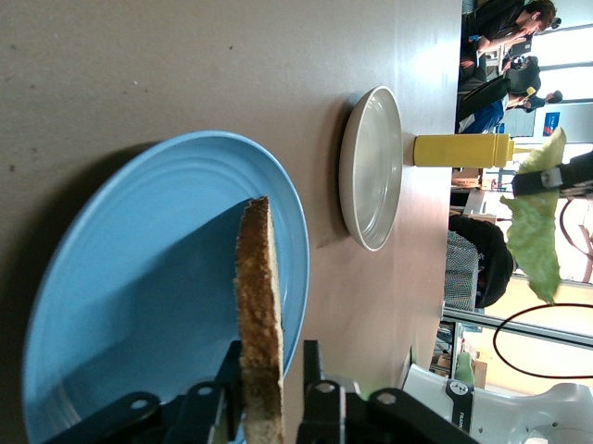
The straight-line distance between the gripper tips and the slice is 5.5 cm.
